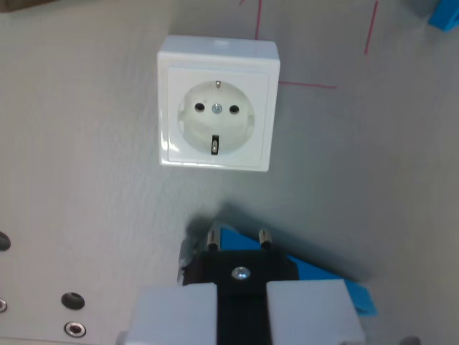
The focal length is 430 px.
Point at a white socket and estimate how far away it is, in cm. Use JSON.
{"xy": [217, 83], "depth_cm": 22.0}
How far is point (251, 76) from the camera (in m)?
0.216
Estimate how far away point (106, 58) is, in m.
0.261
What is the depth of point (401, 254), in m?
0.322
